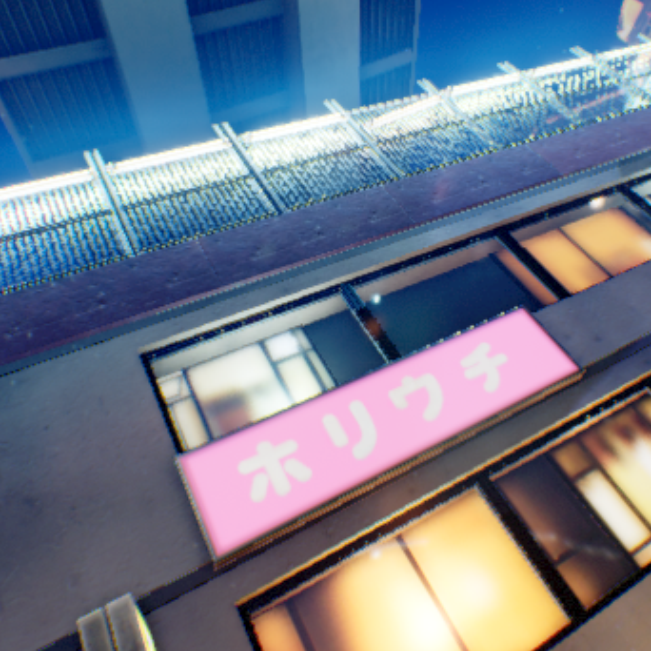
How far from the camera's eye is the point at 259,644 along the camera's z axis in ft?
18.6

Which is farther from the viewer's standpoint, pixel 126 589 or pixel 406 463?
pixel 406 463

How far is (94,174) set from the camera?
9.21m

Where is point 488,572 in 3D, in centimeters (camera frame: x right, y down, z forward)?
(171, 250, 660)

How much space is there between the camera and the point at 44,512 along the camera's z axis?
614 cm

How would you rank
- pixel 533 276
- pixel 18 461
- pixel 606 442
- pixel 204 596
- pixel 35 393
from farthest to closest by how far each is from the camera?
pixel 533 276 → pixel 606 442 → pixel 35 393 → pixel 18 461 → pixel 204 596

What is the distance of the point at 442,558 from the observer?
6664mm

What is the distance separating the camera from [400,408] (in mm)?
6828

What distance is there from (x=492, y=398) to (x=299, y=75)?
15.8 metres

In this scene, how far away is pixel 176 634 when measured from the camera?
18.3 ft

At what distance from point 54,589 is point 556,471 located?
533 centimetres

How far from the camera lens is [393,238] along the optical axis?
28.5ft

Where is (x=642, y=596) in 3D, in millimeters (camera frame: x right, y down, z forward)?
(2987, 2492, 5909)

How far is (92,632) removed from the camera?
4.75m

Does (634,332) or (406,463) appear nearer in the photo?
(406,463)

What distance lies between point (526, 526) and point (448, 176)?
5.39m

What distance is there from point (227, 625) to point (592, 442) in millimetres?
4687

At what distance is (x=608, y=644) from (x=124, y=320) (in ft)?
19.7

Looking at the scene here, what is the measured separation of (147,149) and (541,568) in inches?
672

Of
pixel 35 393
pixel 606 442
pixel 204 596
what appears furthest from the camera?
pixel 606 442

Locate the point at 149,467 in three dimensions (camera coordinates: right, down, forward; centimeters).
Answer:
(-174, 136, 645)

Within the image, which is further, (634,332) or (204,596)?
(634,332)

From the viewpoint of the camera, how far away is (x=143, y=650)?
469 centimetres
